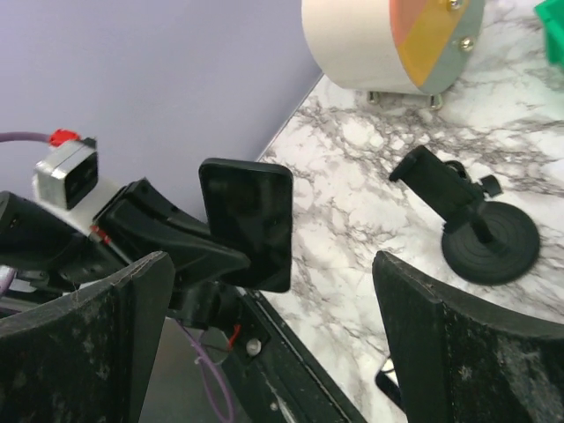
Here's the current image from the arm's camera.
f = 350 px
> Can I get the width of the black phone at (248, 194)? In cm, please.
Something like 7 centimeters.
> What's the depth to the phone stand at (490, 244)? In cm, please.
Somewhere near 43 centimeters.
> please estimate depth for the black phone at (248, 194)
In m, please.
The black phone at (248, 194) sits about 0.26 meters away.
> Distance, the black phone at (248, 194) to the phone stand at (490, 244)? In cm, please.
approx 33 centimeters
